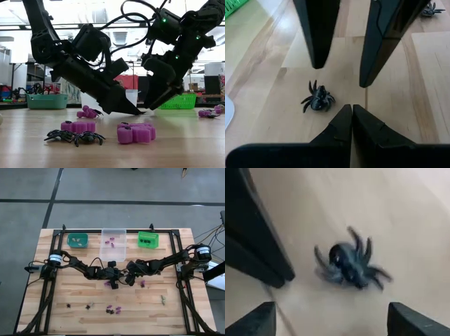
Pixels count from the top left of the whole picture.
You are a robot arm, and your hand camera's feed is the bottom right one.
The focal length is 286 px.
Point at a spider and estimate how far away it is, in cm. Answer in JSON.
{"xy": [349, 265], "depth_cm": 12.4}
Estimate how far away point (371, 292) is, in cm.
12.4
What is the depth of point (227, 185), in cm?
10.0
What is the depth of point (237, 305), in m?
0.131
